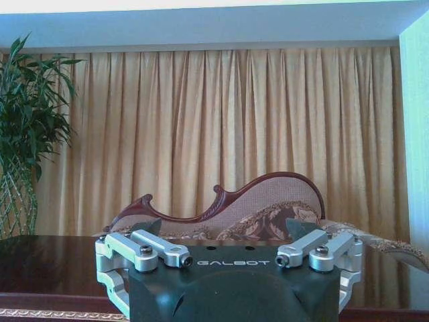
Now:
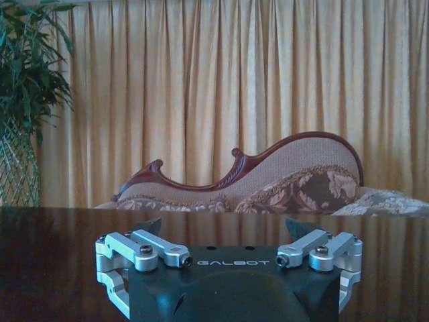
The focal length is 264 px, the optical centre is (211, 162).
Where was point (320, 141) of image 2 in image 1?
[288, 180]
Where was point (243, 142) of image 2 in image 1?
[224, 179]
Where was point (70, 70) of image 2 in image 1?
[70, 111]
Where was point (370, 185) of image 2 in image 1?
[333, 218]
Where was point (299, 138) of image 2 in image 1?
[271, 177]
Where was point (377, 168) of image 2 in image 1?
[340, 202]
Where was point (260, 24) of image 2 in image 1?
[239, 78]
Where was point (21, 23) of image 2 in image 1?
[33, 73]
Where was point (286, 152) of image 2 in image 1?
[260, 189]
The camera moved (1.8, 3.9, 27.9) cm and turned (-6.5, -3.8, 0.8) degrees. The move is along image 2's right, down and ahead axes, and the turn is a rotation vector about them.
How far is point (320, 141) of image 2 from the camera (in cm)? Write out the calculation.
Same point in image 1: (288, 180)
Lens distortion: small
With the camera's turn undone = (288, 180) rotated by (6.5, 3.8, -0.8) degrees = (307, 149)
Disparity in x = 307 - 320 = -13 px
Pixels from centre = 307 - 211 = 96 px
Depth = (focal length * move right - pixels from centre * move ahead) / disparity = (264 * 1.8 - 96 * 27.9) / (-13) = (475.2 - 2678.4) / (-13) = -2203.2 / (-13) = 169.5 cm
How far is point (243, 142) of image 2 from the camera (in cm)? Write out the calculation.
Same point in image 1: (224, 179)
Lens distortion: small
With the camera's turn undone = (224, 179) rotated by (6.5, 3.8, -0.8) degrees = (242, 149)
Disparity in y = 149 - 142 = 7 px, too small to triangulate
Depth ≈ 230.1 cm
